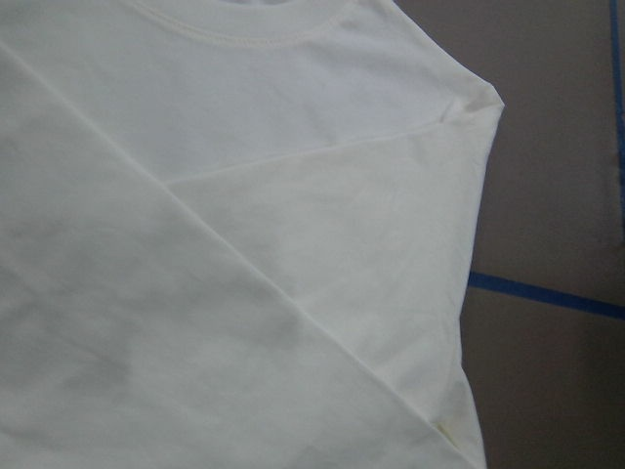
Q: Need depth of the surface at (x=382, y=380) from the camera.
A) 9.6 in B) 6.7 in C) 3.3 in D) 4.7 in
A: A
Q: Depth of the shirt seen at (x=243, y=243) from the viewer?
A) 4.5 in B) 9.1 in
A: B
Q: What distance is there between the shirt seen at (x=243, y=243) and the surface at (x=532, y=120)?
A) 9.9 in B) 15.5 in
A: A
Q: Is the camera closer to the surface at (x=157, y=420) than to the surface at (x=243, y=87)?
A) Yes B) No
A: A
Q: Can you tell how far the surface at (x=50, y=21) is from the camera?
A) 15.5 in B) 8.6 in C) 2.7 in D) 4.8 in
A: B
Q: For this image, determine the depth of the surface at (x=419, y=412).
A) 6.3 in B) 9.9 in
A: B
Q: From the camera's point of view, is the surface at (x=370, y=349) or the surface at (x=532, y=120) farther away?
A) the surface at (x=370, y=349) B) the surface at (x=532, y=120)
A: B
